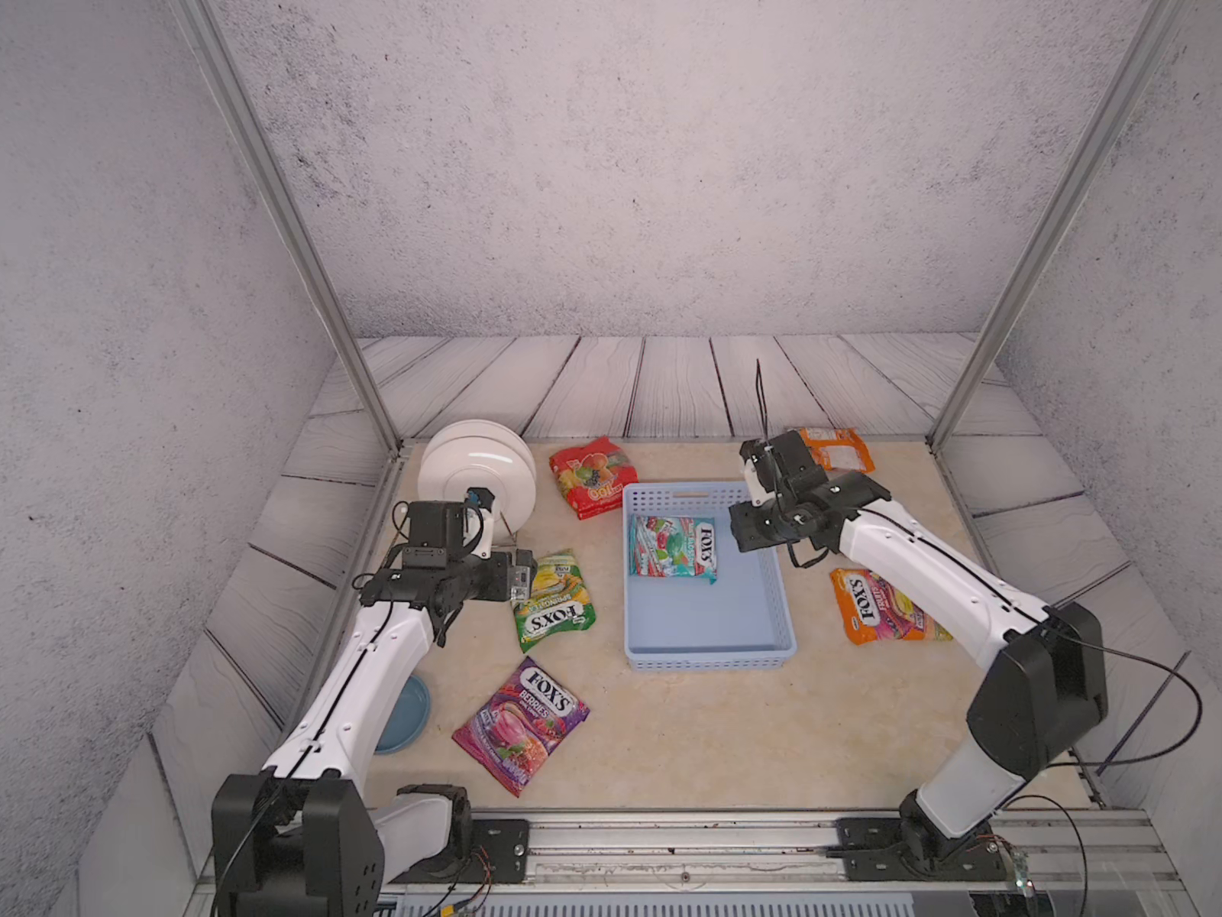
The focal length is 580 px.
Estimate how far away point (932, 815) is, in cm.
63.5
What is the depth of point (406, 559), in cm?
63.7
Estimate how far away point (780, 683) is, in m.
0.896
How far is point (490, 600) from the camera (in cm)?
75.0
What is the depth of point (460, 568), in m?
0.695
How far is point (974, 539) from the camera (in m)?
1.125
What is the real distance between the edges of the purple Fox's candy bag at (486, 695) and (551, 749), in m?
0.125
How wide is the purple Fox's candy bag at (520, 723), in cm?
16.0
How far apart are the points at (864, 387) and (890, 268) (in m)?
0.261
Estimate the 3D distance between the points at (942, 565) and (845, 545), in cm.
9.2
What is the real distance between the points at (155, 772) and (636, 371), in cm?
91.3
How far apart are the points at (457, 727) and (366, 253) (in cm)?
76.9
